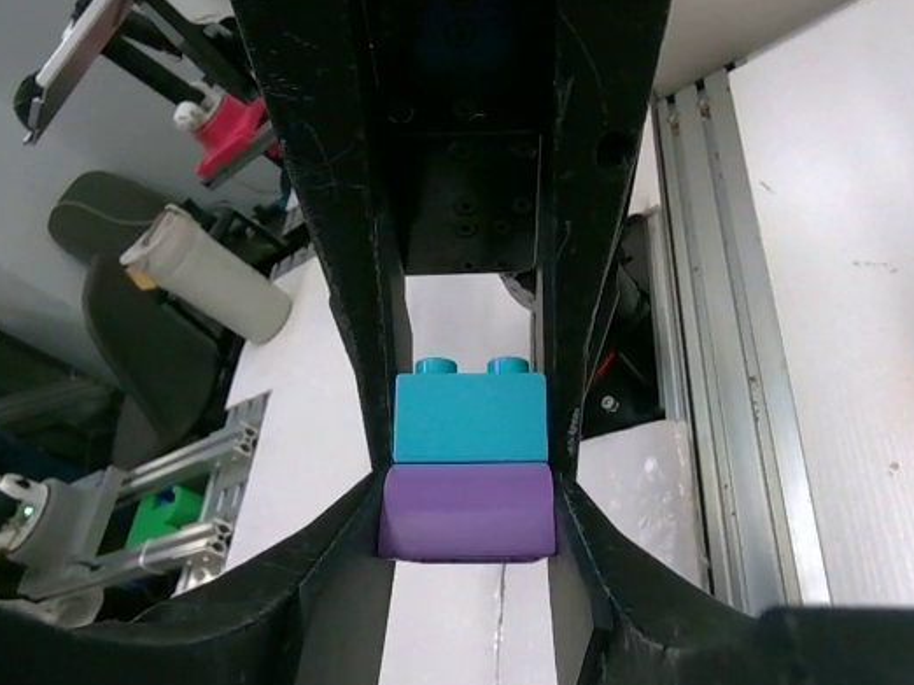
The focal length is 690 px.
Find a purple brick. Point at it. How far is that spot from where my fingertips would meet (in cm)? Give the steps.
Where the fingertips would meet: pixel (471, 486), depth ≈ 14.9 cm
Purple brick: pixel (445, 512), depth ≈ 13.4 cm
Ahead = object depth - fingertip depth = 13.4 - 14.9 = -1.5 cm
Right of the fingertips ≈ -0.4 cm
Down from the fingertips ≈ 0.3 cm
Total distance = sqrt(ahead^2 + right^2 + down^2) = sqrt((-1.5)^2 + (-0.4)^2 + 0.3^2) = 1.6 cm
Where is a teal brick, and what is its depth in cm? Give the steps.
Location: (454, 419)
Opposite edges: (397, 412), (546, 409)
Apparent span = sqrt((546 - 397)^2 + (412 - 409)^2) = 149 px
True span ≈ 3.1 cm
Distance from the camera = focal length * true span / apparent span = 690 * 3.1 / 149 = 14.4 cm
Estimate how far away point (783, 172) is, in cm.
51.9
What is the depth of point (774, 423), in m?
0.429
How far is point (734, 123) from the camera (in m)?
0.579
